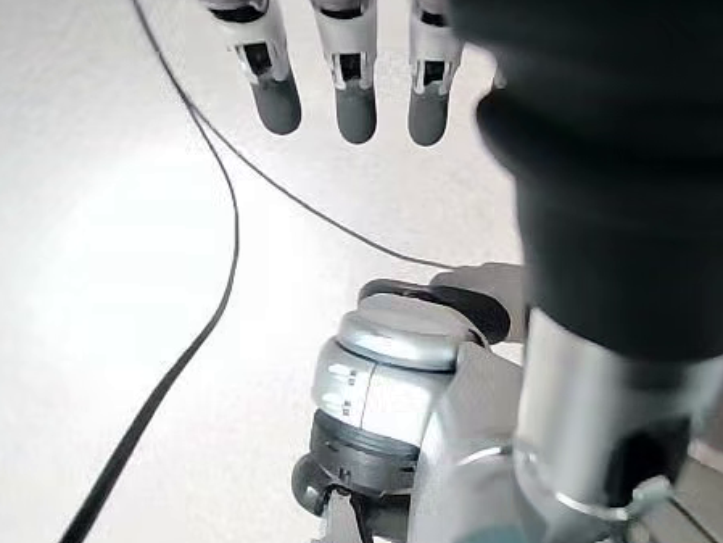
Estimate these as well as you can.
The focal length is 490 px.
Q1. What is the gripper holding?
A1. Nothing

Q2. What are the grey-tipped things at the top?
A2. Robotic fingers

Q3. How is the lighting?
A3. It is bright, with an overexposed white patch on the left.

Q4. How far away from the viewer does the spot at pixel (x=58, y=429) sit? I need it in millimetres. No need to be exact.
A4. 638

Q5. Measure the straight-line distance from the spot at pixel (x=340, y=305) to the spot at pixel (x=140, y=269). I need it in millimetres. No need to be exact.
A5. 254

Q6. If I'm looking through this camera, how far away is the pale floor at (x=53, y=248)? I need it in millimetres. No need to be exact.
A6. 633

Q7. From the camera, how far is the spot at pixel (x=31, y=540)? I need it in millimetres. No need to be exact.
A7. 651

